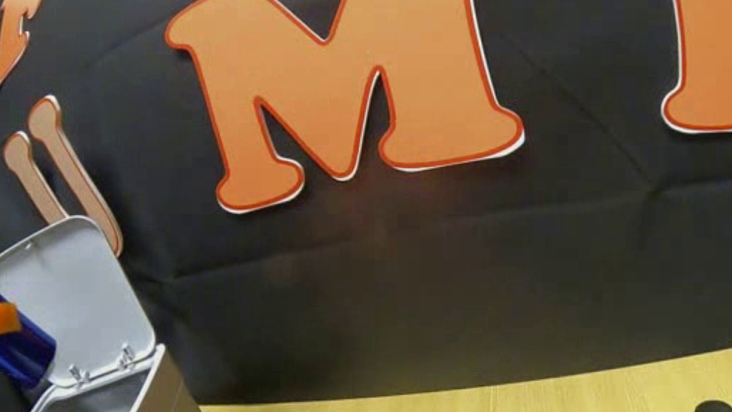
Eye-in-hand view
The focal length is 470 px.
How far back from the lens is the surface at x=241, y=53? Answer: From the lens, the surface at x=241, y=53 is about 48.2 centimetres away.
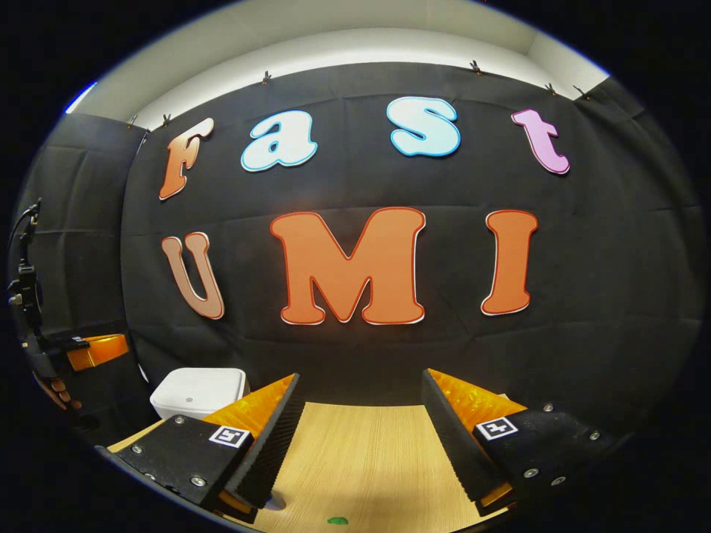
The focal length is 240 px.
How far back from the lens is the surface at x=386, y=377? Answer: From the lens, the surface at x=386, y=377 is about 60.4 centimetres away.
